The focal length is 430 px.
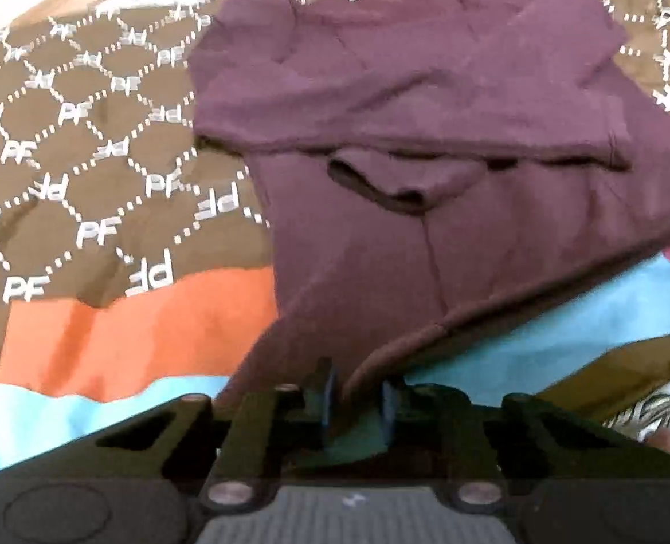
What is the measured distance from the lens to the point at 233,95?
1.129 feet

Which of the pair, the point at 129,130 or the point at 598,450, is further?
the point at 129,130

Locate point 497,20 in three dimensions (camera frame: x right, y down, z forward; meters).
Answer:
(0.172, -0.271, 0.376)

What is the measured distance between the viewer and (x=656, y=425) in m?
0.131

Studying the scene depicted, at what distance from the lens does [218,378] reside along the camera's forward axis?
204 mm

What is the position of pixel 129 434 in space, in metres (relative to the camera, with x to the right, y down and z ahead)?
(-0.044, 0.035, 0.078)

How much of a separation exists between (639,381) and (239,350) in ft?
0.644

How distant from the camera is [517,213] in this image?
0.230 meters

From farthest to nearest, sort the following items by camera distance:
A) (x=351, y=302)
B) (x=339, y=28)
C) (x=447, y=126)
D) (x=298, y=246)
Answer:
(x=339, y=28), (x=447, y=126), (x=298, y=246), (x=351, y=302)

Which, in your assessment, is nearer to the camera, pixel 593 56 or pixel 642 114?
pixel 642 114

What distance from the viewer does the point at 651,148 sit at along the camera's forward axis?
235mm

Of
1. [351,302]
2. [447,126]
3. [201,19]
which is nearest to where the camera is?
[351,302]

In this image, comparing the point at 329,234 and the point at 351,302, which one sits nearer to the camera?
the point at 351,302

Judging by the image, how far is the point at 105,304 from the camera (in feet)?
0.806

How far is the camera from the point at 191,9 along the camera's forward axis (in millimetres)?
469

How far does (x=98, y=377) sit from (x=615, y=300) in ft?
0.908

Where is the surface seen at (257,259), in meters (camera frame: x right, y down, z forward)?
(-0.047, -0.008, 0.256)

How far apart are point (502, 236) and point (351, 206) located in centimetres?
9.3

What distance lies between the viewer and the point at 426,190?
246mm

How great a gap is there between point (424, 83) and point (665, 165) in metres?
0.195

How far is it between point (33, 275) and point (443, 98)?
0.326 meters

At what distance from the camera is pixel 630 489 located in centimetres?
4.9

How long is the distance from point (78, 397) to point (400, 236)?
0.659 feet
